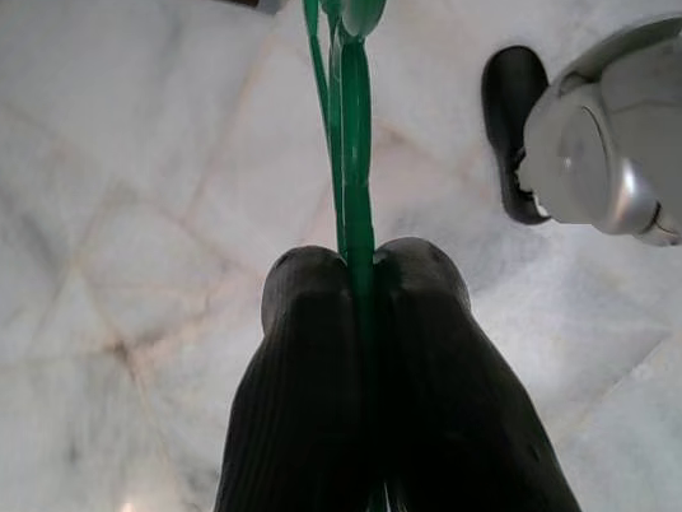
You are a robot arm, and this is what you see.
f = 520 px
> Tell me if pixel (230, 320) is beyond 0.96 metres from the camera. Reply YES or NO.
NO
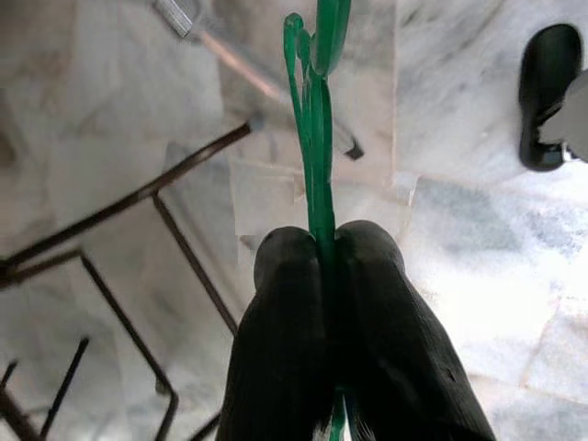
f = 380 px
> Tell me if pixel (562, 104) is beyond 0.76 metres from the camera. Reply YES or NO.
NO
